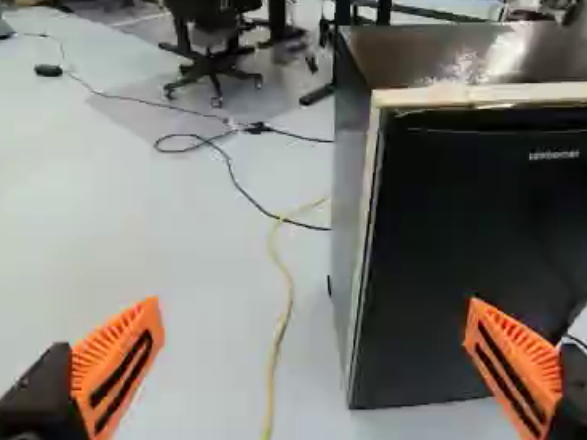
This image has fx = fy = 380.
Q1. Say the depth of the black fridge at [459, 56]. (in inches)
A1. Around 23.9 in.

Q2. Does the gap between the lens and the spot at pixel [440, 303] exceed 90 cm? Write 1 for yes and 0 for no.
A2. 0

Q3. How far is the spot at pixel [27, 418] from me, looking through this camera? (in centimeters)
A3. Somewhere near 11.3 cm.

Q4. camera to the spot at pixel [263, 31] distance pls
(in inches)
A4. I'd estimate 148.9 in.

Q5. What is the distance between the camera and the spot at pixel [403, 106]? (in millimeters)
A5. Approximately 472 mm.

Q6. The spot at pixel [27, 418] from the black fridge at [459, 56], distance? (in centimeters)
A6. approx 68.3 cm

